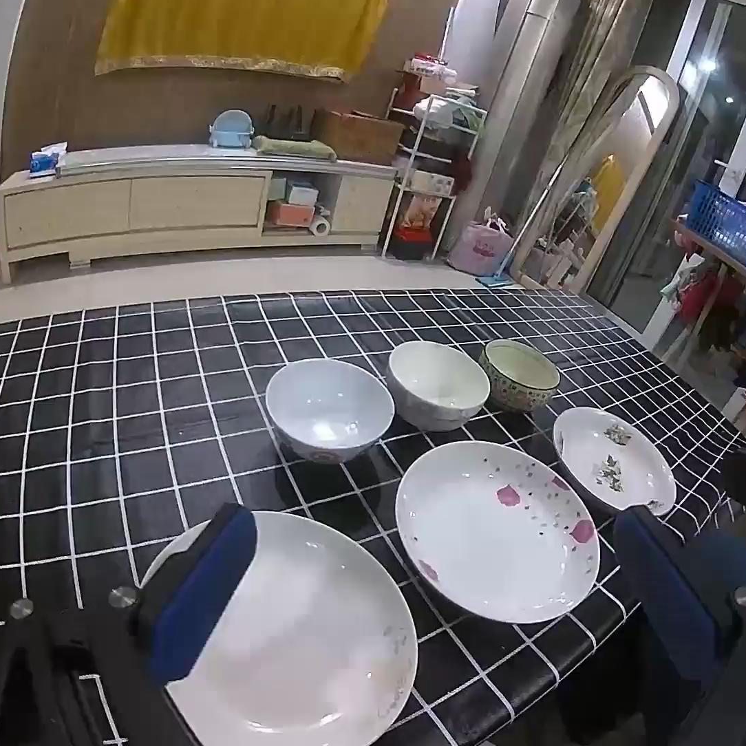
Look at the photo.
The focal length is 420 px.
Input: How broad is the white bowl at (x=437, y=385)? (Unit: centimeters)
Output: Close to 10.6 cm.
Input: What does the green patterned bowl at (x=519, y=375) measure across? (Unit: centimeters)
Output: Maybe 9.5 cm.
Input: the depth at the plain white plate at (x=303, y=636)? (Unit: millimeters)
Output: I'd estimate 231 mm.
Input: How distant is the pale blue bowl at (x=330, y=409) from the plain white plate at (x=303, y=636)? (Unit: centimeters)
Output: Roughly 21.1 cm.
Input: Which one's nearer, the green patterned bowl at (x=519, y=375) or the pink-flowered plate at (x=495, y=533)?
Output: The closer one is the pink-flowered plate.
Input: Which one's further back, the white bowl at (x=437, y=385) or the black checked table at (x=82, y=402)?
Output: The farther one is the white bowl.
